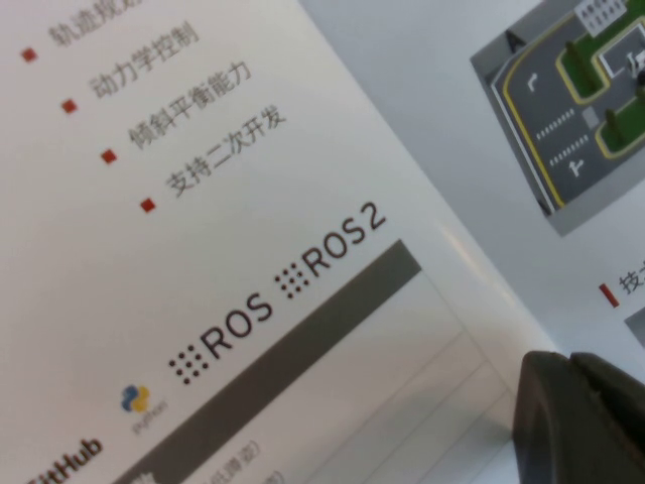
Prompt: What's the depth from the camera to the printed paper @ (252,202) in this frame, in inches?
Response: 4.4 inches

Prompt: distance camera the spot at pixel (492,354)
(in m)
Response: 0.117 metres

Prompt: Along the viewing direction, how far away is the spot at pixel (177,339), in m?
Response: 0.108 metres

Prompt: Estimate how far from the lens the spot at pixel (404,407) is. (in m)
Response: 0.113 metres

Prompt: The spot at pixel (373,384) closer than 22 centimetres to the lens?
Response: Yes

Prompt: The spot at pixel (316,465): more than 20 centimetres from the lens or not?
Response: No

